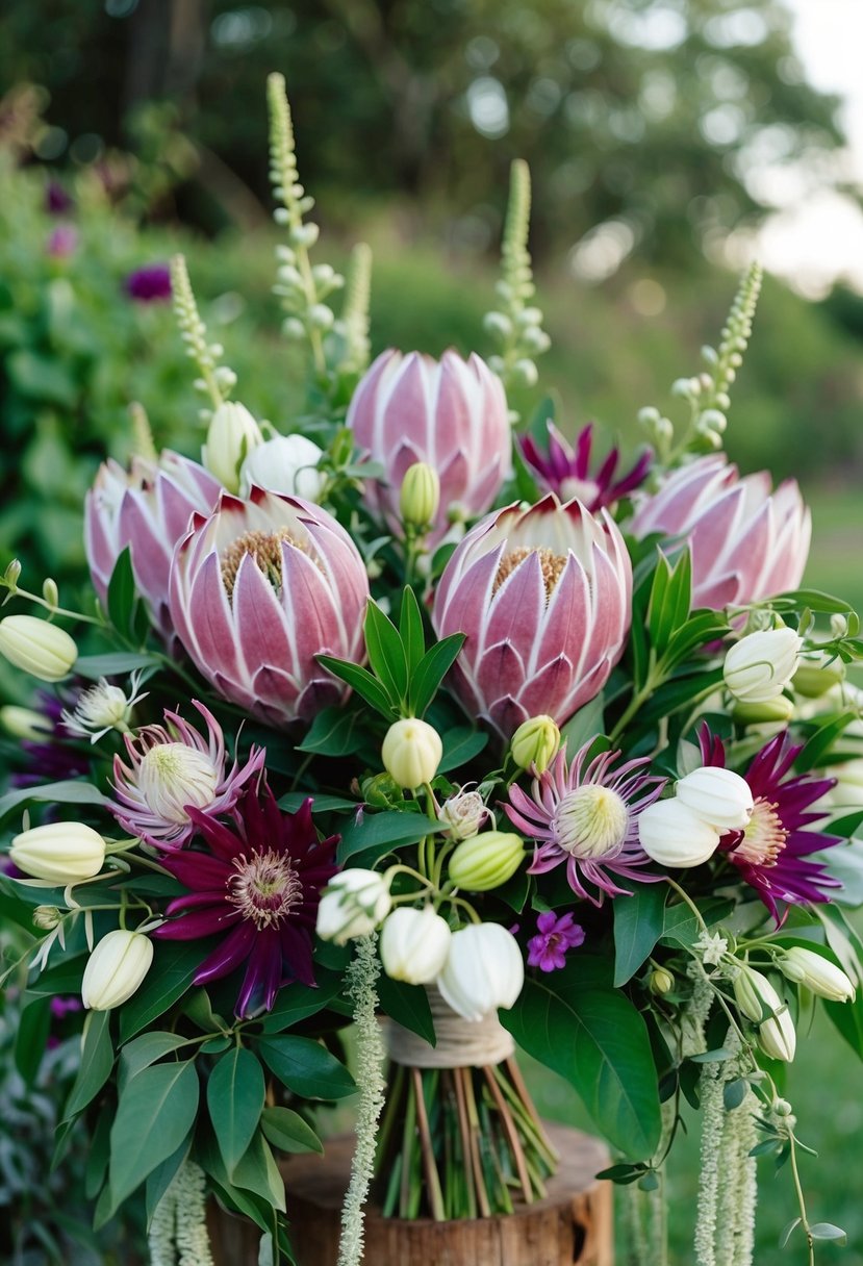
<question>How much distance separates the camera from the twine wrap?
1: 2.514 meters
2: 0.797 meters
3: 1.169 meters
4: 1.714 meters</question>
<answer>3</answer>
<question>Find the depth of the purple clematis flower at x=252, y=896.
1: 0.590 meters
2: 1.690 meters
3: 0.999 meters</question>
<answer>3</answer>
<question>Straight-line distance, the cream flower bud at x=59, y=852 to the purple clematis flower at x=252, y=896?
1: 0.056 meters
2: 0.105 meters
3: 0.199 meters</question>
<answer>2</answer>
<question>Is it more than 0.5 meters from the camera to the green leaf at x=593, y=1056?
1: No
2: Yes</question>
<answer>2</answer>
